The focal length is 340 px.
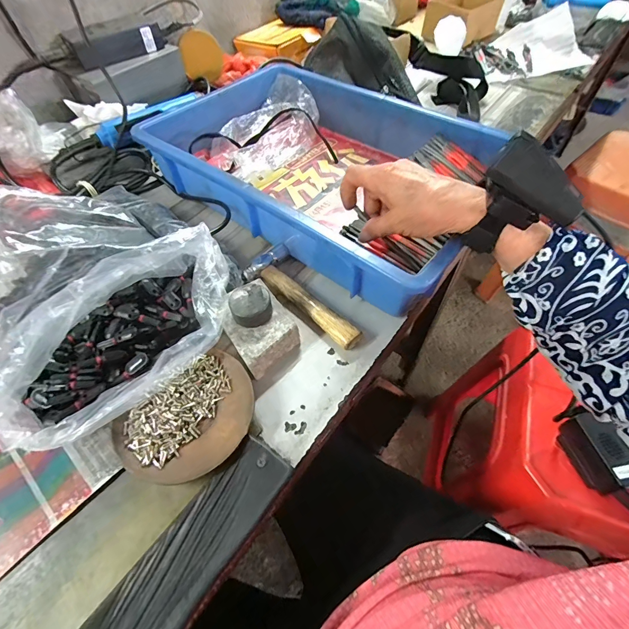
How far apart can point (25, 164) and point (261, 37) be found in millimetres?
513

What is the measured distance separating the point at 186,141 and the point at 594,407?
58.3 cm

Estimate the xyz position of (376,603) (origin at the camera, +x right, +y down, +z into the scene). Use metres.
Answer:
(0.054, 0.252, 0.300)

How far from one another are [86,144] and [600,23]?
1.22 metres

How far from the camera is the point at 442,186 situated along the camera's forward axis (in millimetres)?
282

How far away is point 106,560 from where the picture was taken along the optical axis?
244mm

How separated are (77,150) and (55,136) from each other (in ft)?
0.19

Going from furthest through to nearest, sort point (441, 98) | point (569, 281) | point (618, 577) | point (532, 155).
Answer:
point (441, 98)
point (569, 281)
point (532, 155)
point (618, 577)

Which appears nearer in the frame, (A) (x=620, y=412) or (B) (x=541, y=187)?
(B) (x=541, y=187)

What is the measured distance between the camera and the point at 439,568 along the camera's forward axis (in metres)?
0.31

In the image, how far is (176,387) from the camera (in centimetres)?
29.9

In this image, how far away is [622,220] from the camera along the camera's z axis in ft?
2.65

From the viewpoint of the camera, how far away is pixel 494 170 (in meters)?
0.25

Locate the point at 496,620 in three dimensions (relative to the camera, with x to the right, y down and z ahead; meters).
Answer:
(0.111, 0.186, 0.209)

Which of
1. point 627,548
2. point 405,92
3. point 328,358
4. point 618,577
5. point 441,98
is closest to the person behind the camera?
point 618,577

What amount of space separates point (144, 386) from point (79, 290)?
3.72 inches

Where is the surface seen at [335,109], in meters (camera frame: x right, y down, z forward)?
(0.034, -0.324, 0.543)

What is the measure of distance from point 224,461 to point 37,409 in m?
0.17

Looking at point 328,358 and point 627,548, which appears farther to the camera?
point 627,548

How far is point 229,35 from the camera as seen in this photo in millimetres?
694

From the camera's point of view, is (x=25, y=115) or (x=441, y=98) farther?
(x=441, y=98)

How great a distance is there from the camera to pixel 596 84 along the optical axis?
1497 millimetres

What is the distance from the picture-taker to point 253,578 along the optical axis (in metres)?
0.76
